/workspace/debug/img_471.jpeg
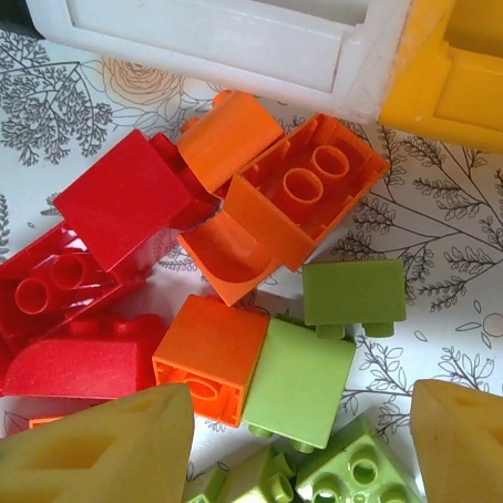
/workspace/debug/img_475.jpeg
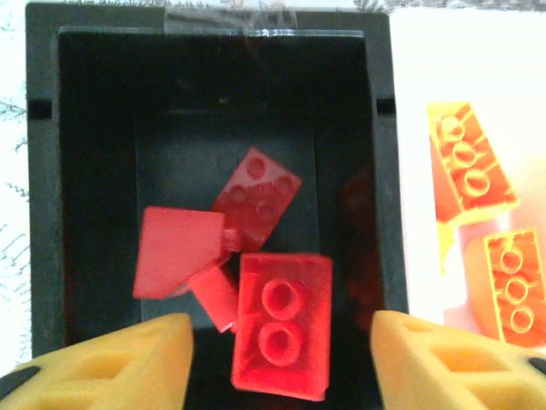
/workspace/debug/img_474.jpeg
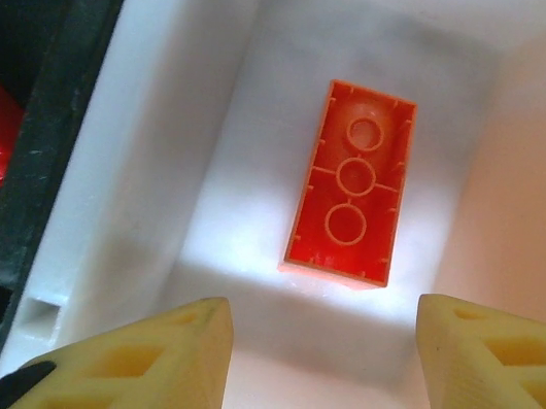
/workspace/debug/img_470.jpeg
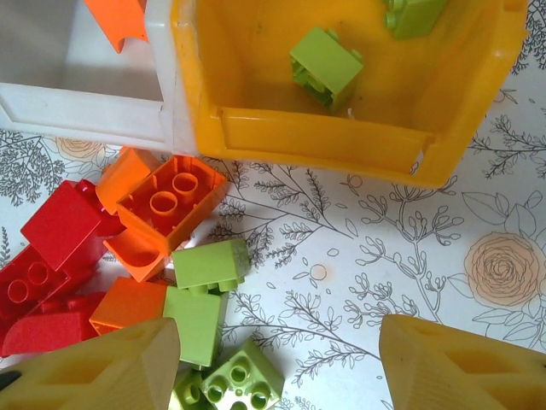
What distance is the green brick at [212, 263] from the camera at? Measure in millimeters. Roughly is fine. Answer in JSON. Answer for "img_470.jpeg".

{"value_mm": 162}

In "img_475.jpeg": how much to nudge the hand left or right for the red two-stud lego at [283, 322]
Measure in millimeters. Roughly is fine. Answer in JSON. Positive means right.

{"right_mm": 1}

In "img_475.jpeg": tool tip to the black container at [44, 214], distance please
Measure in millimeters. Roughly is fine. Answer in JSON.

{"value_mm": 79}

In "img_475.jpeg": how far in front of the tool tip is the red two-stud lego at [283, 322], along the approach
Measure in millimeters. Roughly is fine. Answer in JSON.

{"value_mm": 19}

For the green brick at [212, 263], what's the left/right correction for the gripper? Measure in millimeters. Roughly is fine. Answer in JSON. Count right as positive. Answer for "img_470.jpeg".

{"right_mm": -32}

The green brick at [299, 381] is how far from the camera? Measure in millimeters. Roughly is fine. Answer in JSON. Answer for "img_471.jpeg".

{"value_mm": 149}

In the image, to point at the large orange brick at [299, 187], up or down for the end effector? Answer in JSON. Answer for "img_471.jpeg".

{"value": "up"}

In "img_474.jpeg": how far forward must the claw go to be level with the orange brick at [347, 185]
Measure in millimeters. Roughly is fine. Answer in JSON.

{"value_mm": 45}

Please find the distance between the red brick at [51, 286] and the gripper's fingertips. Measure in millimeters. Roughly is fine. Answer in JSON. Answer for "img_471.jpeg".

{"value_mm": 108}

